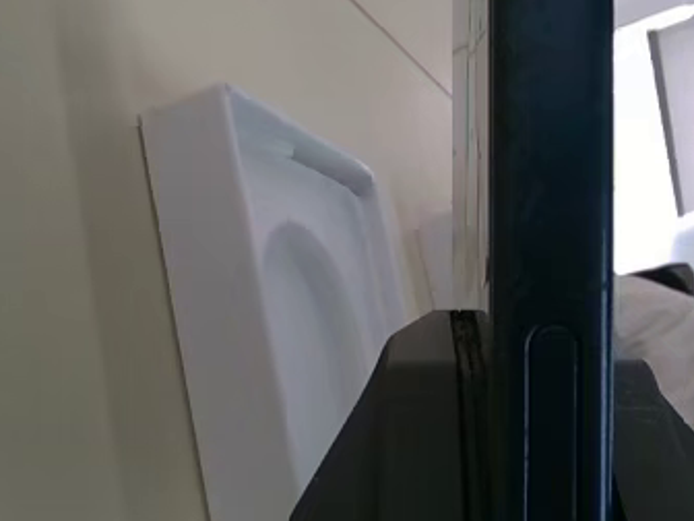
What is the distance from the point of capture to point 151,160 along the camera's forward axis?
0.20 meters

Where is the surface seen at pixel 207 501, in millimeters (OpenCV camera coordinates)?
(-31, 54, 186)

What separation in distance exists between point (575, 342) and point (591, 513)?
0.041 feet

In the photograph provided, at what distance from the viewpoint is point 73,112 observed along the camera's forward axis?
0.19m

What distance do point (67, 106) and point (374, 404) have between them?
0.14m

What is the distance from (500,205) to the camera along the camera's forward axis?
2.33 inches

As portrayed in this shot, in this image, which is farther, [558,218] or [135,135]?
[135,135]

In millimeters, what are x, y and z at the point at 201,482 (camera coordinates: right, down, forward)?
(-33, 51, 188)

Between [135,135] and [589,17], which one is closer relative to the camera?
[589,17]

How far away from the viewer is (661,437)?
0.07 metres

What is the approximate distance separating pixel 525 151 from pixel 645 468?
0.03 m

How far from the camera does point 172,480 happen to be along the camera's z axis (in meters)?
0.18

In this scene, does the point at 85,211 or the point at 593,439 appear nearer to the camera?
the point at 593,439

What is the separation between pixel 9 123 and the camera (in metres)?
0.17

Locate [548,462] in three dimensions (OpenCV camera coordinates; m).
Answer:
(0.014, 0.015, 0.058)

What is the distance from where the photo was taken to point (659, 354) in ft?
3.23

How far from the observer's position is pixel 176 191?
0.20 m

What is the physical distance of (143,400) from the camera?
7.00 inches

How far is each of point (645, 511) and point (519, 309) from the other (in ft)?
0.07
